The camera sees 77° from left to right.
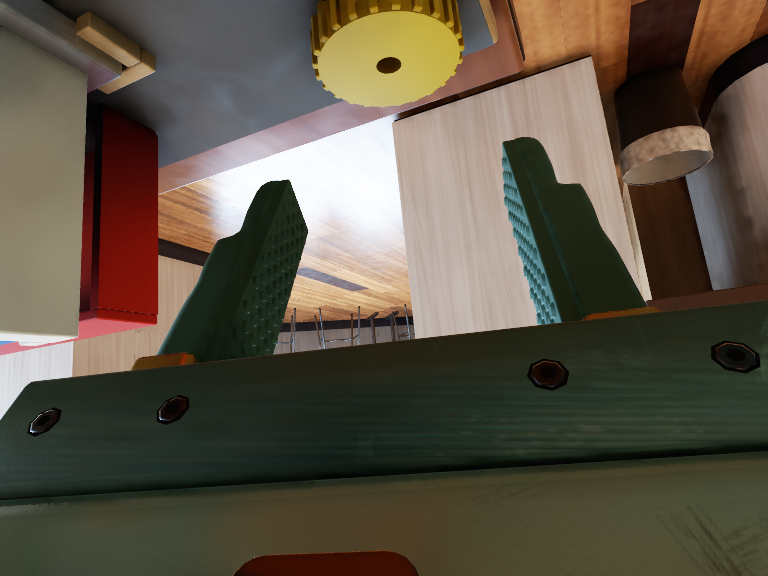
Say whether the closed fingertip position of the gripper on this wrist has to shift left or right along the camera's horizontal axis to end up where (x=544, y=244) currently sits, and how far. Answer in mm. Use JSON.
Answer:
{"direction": "right", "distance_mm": 28}

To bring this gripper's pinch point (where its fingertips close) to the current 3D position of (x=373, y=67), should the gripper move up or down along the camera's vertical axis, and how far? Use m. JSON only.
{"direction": "up", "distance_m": 0.042}

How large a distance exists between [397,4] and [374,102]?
0.04 metres

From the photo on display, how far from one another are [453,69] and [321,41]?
0.05m

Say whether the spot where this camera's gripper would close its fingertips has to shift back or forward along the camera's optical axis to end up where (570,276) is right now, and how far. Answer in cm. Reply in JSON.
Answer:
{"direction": "back", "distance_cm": 6.1}

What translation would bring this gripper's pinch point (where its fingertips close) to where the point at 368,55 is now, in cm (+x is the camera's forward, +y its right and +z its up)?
(0.4, -0.9, 4.3)

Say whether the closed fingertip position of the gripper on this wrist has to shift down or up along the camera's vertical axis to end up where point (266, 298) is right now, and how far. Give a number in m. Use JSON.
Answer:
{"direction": "down", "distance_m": 0.033}

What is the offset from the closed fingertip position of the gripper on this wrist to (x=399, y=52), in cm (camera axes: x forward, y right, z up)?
(0.4, 0.1, 4.4)

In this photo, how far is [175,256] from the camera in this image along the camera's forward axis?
2.42 m

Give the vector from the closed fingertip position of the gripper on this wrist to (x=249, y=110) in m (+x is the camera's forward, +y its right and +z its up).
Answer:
(0.050, -0.060, 0.043)

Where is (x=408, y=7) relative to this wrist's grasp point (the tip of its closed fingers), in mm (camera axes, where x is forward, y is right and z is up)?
(-12, 3, 49)

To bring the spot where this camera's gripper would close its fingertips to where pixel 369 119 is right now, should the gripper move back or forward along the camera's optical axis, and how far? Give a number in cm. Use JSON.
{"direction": "forward", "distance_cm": 8.8}

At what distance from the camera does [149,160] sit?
20.1 centimetres

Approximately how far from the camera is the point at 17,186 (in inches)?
5.09

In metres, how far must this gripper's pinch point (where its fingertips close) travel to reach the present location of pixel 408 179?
1.33

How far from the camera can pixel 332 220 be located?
2.34m

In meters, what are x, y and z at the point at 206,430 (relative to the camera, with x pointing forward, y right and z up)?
(0.064, -0.023, -0.019)

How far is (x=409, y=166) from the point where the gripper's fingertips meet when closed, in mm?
1343

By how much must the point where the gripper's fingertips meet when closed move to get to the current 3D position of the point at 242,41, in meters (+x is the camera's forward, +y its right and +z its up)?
(0.012, -0.051, 0.052)

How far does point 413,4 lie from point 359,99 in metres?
0.04
